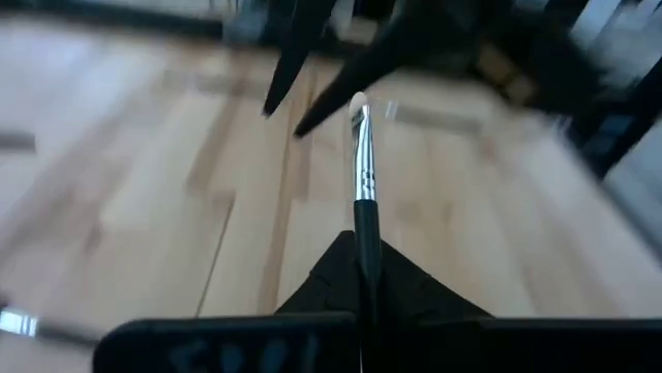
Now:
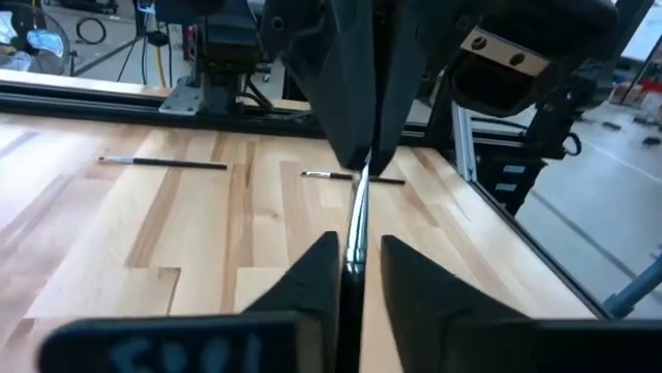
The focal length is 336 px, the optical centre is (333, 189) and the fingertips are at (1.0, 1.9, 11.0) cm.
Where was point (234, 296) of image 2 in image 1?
[286, 226]
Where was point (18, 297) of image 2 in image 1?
[90, 203]
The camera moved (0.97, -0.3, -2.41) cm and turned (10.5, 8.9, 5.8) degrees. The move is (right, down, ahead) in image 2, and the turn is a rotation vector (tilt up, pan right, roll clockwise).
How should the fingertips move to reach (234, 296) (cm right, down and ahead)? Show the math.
Match in image 1: (286, 226)
Lens distortion: small
With the camera's turn undone = (286, 226) rotated by (-10.5, -8.9, -5.8) degrees = (236, 301)
Disparity in y = 301 - 296 = 5 px, too small to triangulate
Depth ≈ 25.6 cm
Right of the camera = (x - centre x) · depth / focal length = (234 - 333) · 25.6 / 336 = -7.5 cm
Down from the camera = (y - centre y) · depth / focal length = (296 - 189) · 25.6 / 336 = 8.2 cm
Offset = (right, down, depth) - fingertips = (-7.5, 8.2, 25.6) - (1.0, 1.9, 11.0) = (-8.5, 6.3, 14.6) cm
Between the fingers? no
